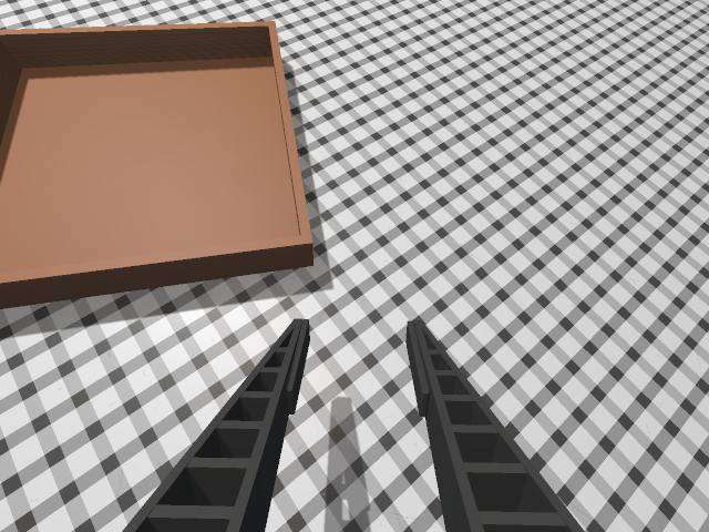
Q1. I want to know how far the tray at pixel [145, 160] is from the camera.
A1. The camera sees the tray at pixel [145, 160] at a depth of 0.20 metres.

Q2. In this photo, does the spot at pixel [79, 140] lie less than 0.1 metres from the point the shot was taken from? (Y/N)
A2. N

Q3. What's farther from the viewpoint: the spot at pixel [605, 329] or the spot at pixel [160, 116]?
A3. As for the spot at pixel [605, 329] and the spot at pixel [160, 116], the farther away is the spot at pixel [160, 116].

